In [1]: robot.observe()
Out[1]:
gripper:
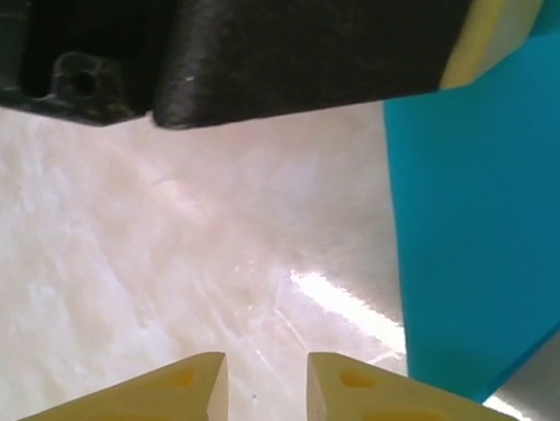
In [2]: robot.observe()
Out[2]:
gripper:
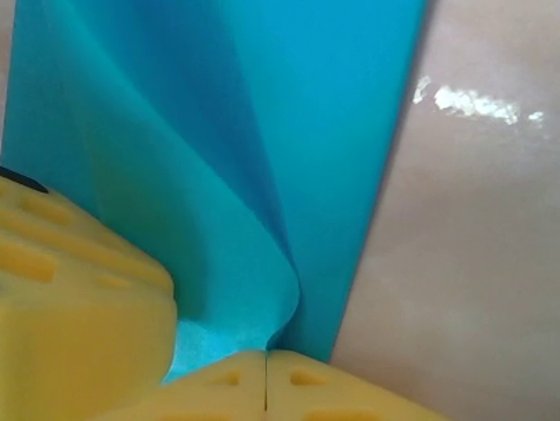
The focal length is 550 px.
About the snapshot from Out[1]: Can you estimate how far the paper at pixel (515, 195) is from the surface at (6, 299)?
approximately 19.1 centimeters

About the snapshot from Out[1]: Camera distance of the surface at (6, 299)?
approximately 21.3 centimeters

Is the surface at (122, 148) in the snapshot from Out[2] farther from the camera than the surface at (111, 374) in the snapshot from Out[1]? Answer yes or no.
no

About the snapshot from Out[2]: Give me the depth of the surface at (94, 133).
approximately 10.7 centimeters

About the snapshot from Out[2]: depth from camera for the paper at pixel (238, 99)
approximately 8.8 centimeters

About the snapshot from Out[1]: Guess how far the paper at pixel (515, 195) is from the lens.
approximately 10.3 centimeters

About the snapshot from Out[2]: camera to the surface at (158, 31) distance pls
approximately 9.4 centimeters

